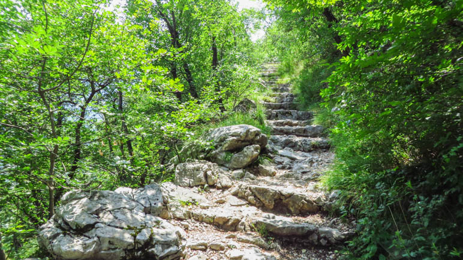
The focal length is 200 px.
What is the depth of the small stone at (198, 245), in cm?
303.3
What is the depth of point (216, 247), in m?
3.082
